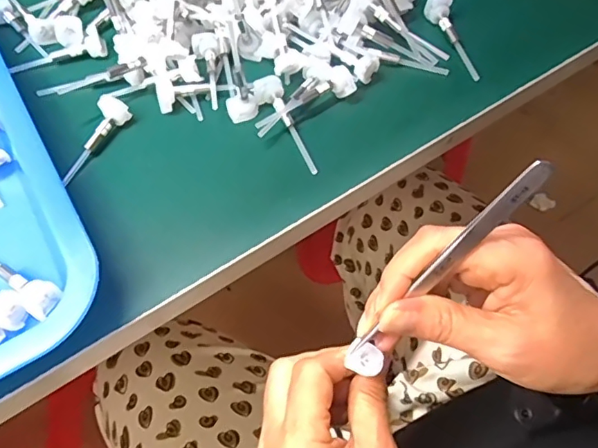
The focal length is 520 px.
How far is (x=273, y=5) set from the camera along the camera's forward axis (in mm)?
330

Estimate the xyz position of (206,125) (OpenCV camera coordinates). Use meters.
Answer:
(-0.057, -0.061, 0.317)

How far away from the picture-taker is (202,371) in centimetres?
49.1

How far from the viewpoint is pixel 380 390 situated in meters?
0.271

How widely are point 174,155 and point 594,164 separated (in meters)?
1.104

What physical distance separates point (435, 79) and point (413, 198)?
0.261 metres

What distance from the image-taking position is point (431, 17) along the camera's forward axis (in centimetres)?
35.3

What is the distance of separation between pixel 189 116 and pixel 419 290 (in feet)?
0.578

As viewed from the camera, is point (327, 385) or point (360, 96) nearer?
point (327, 385)

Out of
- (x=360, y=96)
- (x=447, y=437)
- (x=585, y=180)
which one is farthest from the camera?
(x=585, y=180)

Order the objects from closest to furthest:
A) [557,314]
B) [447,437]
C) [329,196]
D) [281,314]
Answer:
[557,314] < [329,196] < [447,437] < [281,314]

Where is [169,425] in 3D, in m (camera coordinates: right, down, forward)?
(-0.113, 0.176, 0.451)

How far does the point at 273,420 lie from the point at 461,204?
0.383 metres

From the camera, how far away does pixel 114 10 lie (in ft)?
1.090

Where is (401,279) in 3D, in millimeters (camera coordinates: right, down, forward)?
(47, 26, 240)

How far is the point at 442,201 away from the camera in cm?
57.1

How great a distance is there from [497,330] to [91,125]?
26.2 cm

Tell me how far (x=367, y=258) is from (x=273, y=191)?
31.0 centimetres

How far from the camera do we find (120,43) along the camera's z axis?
34.3cm

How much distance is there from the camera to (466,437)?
436 millimetres

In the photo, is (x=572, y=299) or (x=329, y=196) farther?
(x=329, y=196)

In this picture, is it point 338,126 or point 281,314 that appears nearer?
point 338,126

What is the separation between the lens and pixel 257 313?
1017mm
